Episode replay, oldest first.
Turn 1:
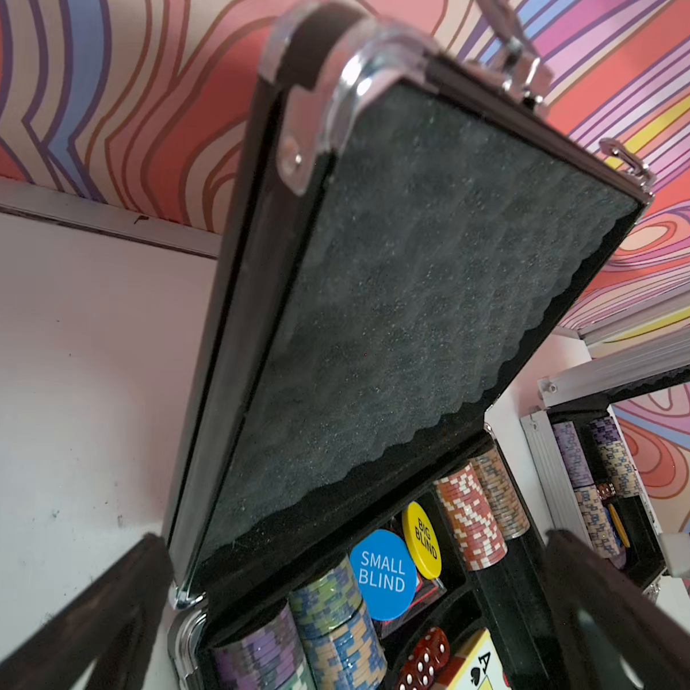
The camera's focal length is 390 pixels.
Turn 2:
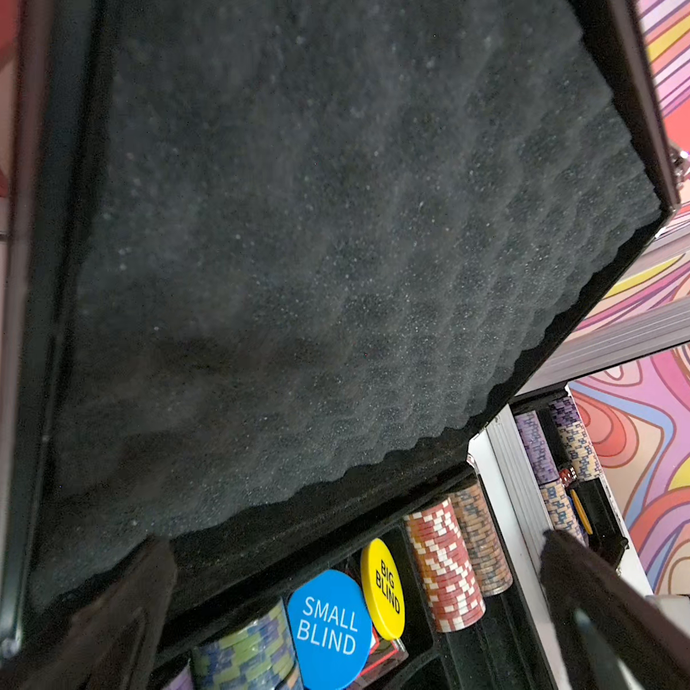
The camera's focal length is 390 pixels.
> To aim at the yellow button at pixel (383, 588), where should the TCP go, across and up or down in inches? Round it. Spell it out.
Right: one inch / down: five inches.
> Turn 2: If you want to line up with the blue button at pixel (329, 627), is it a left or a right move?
Left.
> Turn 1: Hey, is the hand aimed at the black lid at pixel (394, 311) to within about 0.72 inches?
No.
